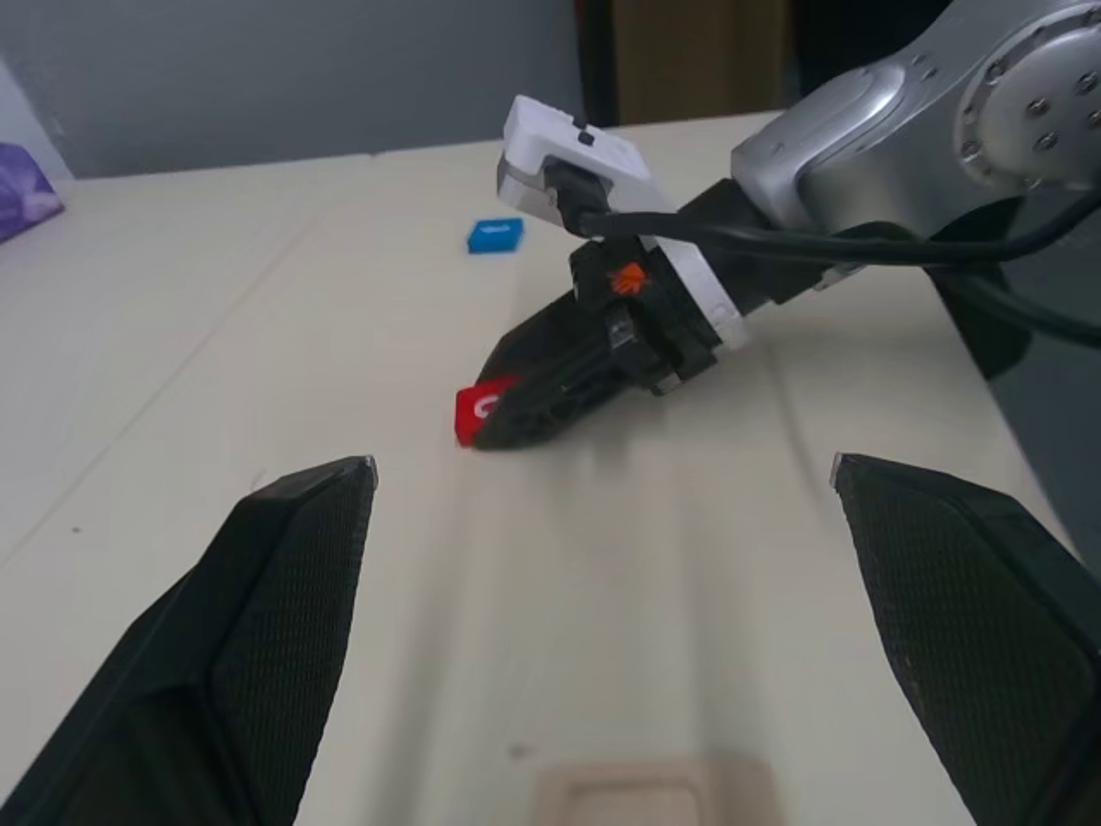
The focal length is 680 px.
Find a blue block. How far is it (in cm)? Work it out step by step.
Pixel: (494, 233)
Opposite edges: (468, 236), (522, 236)
Size in pixels = 522 − 468 = 54 px
Actual size ≈ 3.5 cm
Depth = focal length × actual size ÷ size in pixels = 680 × 3.5 ÷ 54 = 44.1 cm
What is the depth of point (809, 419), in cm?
27.2
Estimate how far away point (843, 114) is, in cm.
21.3
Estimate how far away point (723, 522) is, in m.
0.24
